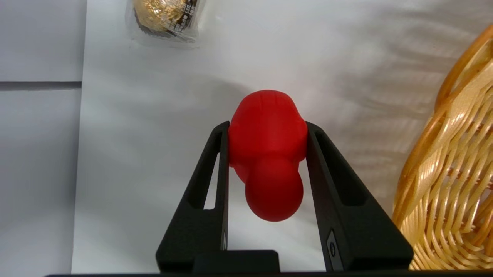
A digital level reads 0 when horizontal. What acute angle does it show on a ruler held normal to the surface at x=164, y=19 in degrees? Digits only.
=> 70
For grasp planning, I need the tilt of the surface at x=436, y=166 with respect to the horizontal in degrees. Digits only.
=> 46
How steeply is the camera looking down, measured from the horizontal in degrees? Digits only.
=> 68
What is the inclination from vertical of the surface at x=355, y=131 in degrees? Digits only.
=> 90
